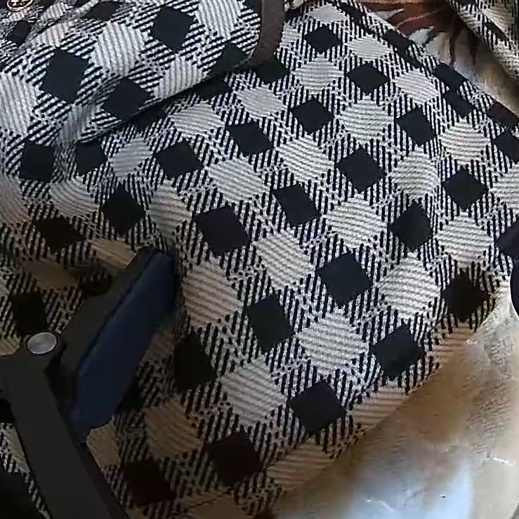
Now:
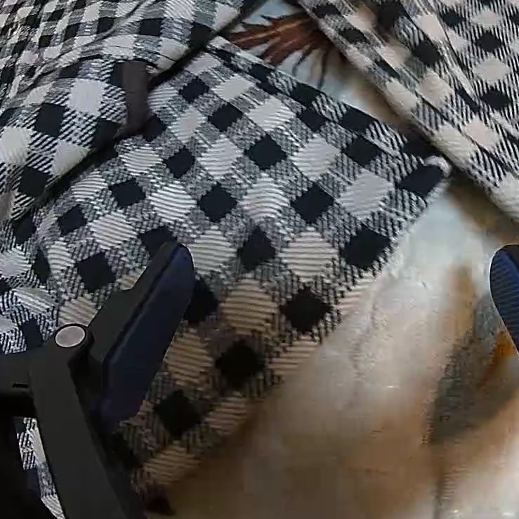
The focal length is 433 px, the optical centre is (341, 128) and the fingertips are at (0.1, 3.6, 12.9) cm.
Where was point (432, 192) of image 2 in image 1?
out of view
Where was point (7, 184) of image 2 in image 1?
[94, 95]
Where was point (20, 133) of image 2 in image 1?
[130, 35]
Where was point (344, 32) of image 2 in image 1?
[487, 25]
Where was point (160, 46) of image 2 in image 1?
out of view
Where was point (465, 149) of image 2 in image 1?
out of view
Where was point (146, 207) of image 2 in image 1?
[275, 159]
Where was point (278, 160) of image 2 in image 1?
[431, 137]
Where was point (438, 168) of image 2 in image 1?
out of view
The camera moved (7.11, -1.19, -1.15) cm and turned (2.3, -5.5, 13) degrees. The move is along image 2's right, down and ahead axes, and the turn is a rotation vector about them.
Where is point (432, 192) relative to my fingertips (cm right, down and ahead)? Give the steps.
Same point in image 1: out of view, so can't triangulate
Depth by eye ≈ 14.0 cm
Right of the camera = (x − centre x) × depth / focal length = (432 − 341) × 14.0 / 433 = 2.9 cm
Down from the camera = (y − centre y) × depth / focal length = (192 − 128) × 14.0 / 433 = 2.1 cm
Offset = (right, down, depth) − fingertips = (2.9, 2.1, 14.0) − (0.1, 3.6, 12.9) = (2.8, -1.5, 1.1) cm
Would closing now pinch that exact spot? maybe
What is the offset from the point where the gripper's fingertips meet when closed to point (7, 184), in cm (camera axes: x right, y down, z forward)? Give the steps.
Same point in image 1: (94, 95)
Lens distortion: too large to triangulate
Depth by eye ≈ 13.6 cm
Right of the camera ≈ -13.6 cm
Down from the camera ≈ 2.3 cm
Offset = (right, down, depth) − fingertips = (-13.6, 2.3, 13.6) − (0.1, 3.6, 12.9) = (-13.7, -1.3, 0.7) cm
Would closing now pinch that exact spot? no
